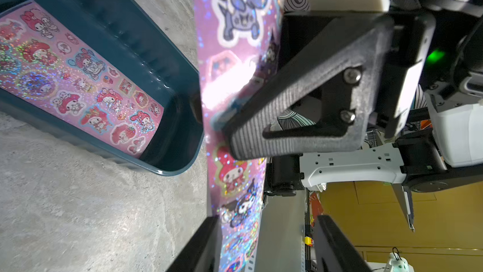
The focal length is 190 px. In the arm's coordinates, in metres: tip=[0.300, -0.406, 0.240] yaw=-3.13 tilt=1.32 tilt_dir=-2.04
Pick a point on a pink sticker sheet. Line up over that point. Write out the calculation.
Pink sticker sheet: at (52, 70)
Going straight down, the gripper lands at: (233, 224)
Gap right in the picture: about -0.076 m
Gap up in the picture: about 0.133 m
Picture right, in the arm's axes = (cos(yaw), sin(yaw)) = (cos(-3.13), sin(-3.13)) = (-1.000, -0.012)
Picture up, in the arm's axes = (-sin(yaw), cos(yaw)) = (0.012, -1.000)
Move = gap right * picture right + gap up * picture up = -0.076 * (-1.000, -0.012) + 0.133 * (0.012, -1.000) = (0.078, -0.132) m
Goal = tip + move = (0.300, -0.406) + (0.078, -0.132) = (0.378, -0.538) m
Distance to move = sqrt(0.078^2 + (-0.132)^2) = 0.153 m
Lined up before moving (within 0.02 m)? 0.153 >= 0.02, so no
